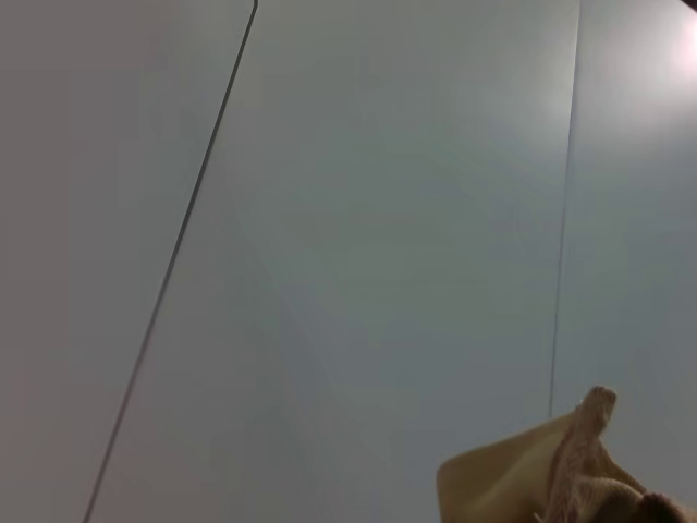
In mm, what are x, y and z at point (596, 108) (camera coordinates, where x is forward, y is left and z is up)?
(777, -296, 182)

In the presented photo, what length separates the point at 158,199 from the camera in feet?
1.553

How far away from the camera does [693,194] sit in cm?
85.2

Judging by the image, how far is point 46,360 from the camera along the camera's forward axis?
0.417 meters

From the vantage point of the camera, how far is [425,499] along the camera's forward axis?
0.548m

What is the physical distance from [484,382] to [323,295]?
0.181 metres

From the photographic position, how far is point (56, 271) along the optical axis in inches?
16.88

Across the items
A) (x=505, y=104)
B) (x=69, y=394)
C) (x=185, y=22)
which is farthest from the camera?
(x=505, y=104)

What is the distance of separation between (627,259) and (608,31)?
0.286 m

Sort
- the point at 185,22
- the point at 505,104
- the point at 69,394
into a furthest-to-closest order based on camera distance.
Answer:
the point at 505,104, the point at 185,22, the point at 69,394

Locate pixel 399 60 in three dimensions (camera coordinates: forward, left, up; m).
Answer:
(0.621, -0.054, 0.190)

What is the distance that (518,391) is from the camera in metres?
0.627

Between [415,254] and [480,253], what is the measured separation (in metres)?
0.080

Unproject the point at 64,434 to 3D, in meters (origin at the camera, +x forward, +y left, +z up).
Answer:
(0.414, 0.171, -0.105)

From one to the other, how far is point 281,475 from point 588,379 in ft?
1.169

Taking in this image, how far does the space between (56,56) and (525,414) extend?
1.617ft

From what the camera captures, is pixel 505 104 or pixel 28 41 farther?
pixel 505 104

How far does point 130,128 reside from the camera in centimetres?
47.2

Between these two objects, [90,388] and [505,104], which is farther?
[505,104]

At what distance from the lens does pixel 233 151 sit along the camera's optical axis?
1.682 ft

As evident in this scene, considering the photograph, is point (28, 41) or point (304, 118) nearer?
point (28, 41)

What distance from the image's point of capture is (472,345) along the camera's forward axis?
604 mm

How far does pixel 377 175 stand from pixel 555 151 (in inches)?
9.79
